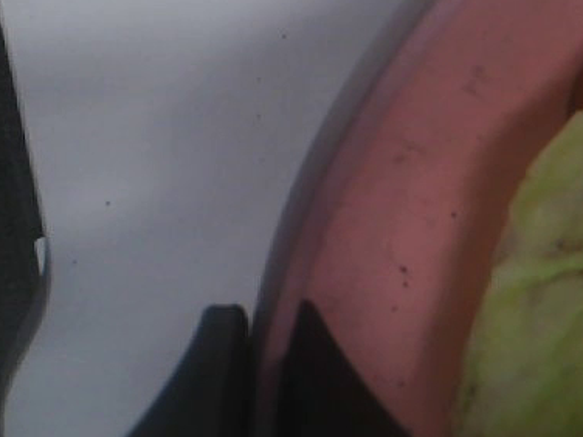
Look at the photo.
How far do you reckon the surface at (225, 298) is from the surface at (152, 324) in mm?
Approximately 26 mm.
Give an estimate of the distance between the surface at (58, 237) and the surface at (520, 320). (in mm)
160 mm
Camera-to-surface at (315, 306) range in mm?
The surface at (315, 306) sits about 123 mm away.
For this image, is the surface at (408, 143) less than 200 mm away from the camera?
Yes.
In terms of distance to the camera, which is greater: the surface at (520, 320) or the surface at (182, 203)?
Farther: the surface at (182, 203)
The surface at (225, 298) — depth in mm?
272 mm.
